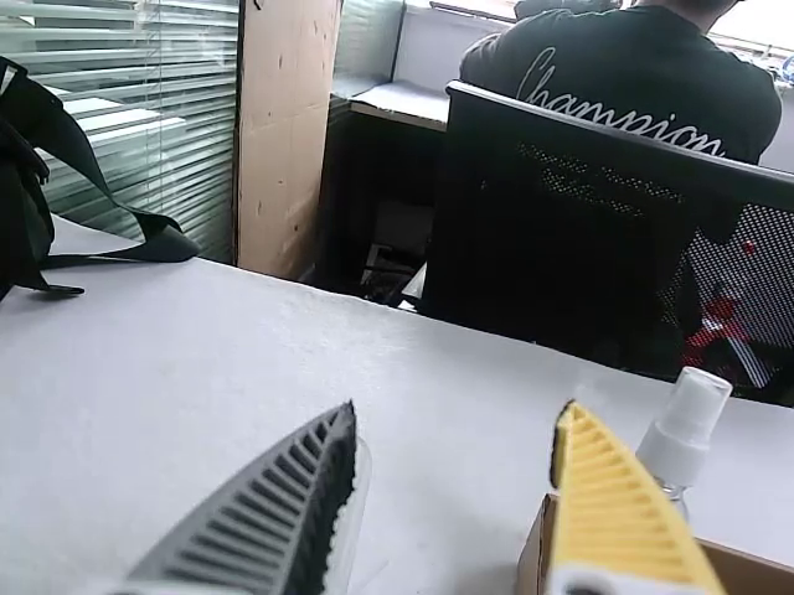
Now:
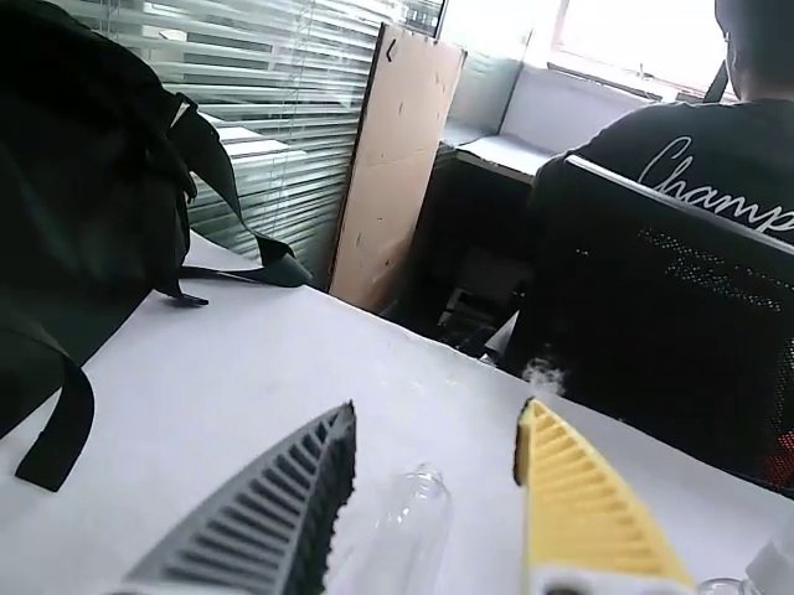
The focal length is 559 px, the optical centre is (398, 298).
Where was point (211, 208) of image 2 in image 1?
[85, 191]
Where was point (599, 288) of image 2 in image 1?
[499, 216]
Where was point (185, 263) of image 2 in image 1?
[52, 252]
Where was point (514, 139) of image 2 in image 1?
[408, 85]
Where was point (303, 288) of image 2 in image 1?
[194, 260]
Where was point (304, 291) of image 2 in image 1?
[196, 264]
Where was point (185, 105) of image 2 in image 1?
[11, 72]
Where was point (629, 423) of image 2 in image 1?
[543, 344]
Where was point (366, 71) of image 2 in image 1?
[234, 23]
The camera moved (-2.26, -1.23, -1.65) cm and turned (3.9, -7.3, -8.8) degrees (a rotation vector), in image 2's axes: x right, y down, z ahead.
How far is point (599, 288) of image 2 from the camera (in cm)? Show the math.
Match in image 1: (499, 216)
Lens distortion: small
With the camera's turn undone = (499, 216) rotated by (-3.9, 7.3, 8.8) degrees = (582, 275)
Parallax in x = 582 - 599 = -17 px
Pixels from centre = 582 - 398 = 184 px
Depth = (focal length * move right - pixels from centre * move ahead) / parallax = (559 * (-2.26) - 184 * (-1.65)) / (-17) = (-1263.34 - (-303.6)) / (-17) = -959.74 / (-17) = 56.5 cm
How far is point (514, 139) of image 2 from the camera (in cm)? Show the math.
Match in image 1: (408, 85)
Lens distortion: small
With the camera's turn undone = (408, 85) rotated by (-3.9, 7.3, 8.8) degrees = (508, 134)
Parallax in x = 508 - 514 = -6 px, too small to triangulate
Estimated depth ~ 196.7 cm
